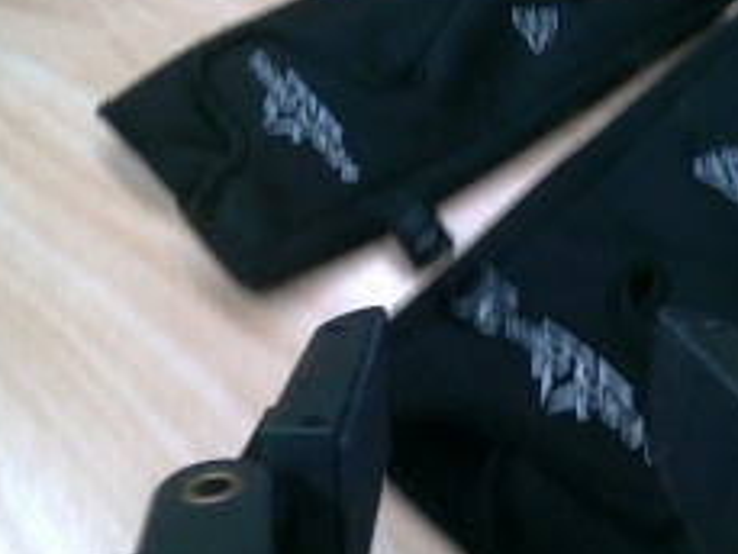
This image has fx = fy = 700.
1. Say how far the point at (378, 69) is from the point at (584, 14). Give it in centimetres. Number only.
6.7
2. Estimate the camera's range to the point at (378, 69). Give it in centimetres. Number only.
20.7
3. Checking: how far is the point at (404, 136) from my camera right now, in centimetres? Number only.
19.6
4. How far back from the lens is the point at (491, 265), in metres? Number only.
0.169
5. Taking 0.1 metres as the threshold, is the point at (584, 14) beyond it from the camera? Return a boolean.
True
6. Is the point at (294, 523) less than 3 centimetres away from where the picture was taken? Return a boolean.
False
